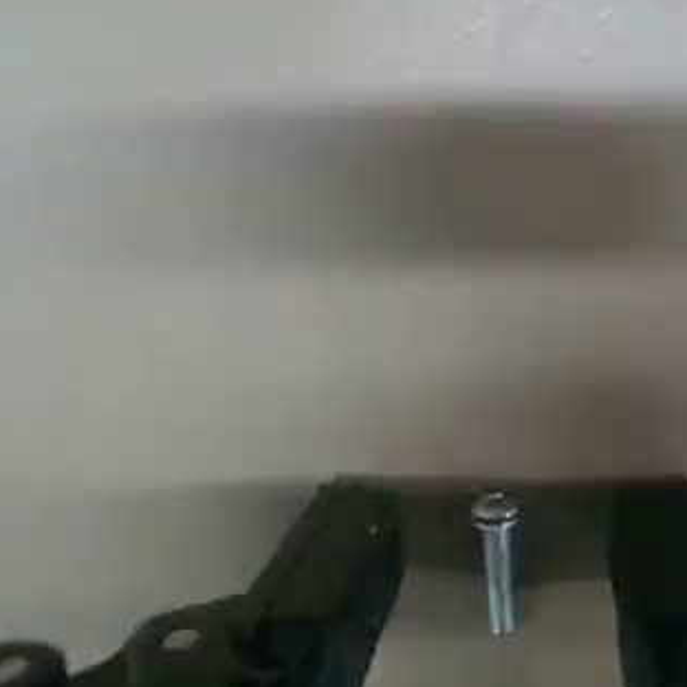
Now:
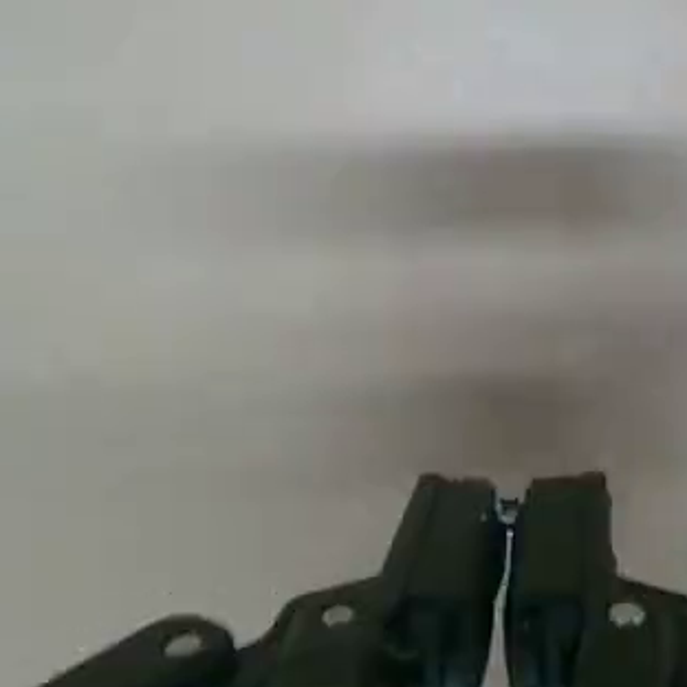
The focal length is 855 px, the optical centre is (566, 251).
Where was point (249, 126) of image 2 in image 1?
[244, 113]
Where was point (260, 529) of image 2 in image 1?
out of view
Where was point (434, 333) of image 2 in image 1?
[568, 472]
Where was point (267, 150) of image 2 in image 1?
[275, 156]
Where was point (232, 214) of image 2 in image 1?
[215, 269]
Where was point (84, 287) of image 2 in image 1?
out of view
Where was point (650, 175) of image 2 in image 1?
out of view
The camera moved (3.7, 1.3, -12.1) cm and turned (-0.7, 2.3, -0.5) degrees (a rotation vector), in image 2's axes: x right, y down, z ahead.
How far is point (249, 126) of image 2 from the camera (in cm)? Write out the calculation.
In image 1: (244, 113)
Lens distortion: small
Without the rotation = (244, 113) rotated by (0.7, -2.3, 0.5) degrees = (205, 97)
Parallax in x = 205 - 249 = -44 px
Pixels from centre = 205 - 566 = -361 px
Depth = (focal length · move right - pixels from centre · move ahead) / parallax = (855 · 3.7 - (-361) · (-12.1)) / (-44) = (3163.5 - 4368.1) / (-44) = -1204.6 / (-44) = 27.4 cm
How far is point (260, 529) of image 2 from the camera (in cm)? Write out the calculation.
In image 1: out of view, so can't triangulate
Estimated depth ≈ 29.2 cm
